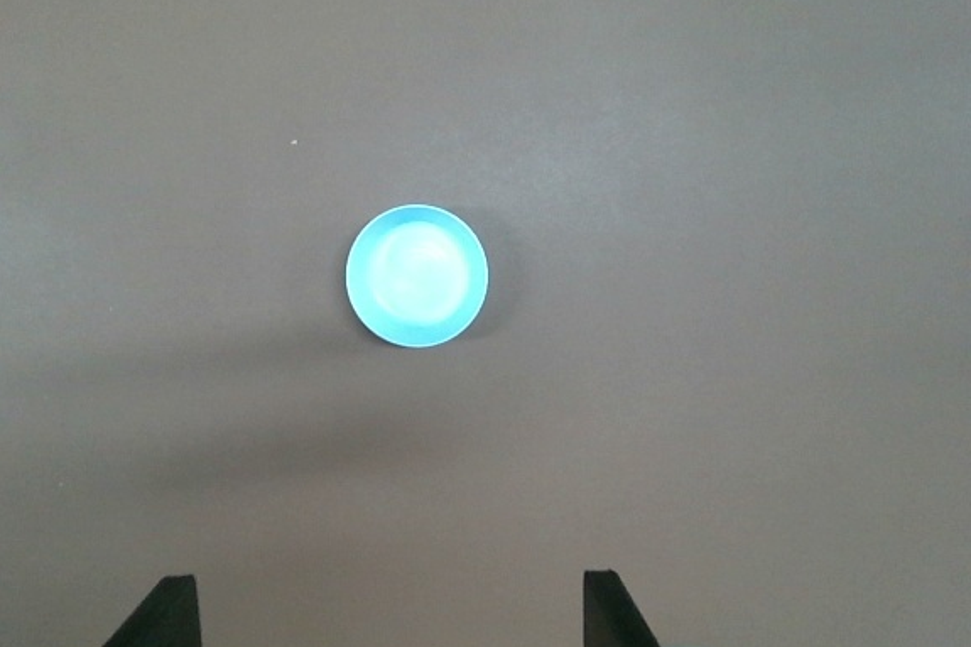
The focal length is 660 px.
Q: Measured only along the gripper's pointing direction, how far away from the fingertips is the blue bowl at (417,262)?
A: The approach depth from the fingertips to the blue bowl at (417,262) is about 43.6 cm.
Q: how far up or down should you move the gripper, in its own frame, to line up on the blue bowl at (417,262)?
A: The up/down move of the end effector in its own frame that lines it up with the blue bowl at (417,262) is 8.4 cm up.
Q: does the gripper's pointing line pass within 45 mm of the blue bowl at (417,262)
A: no
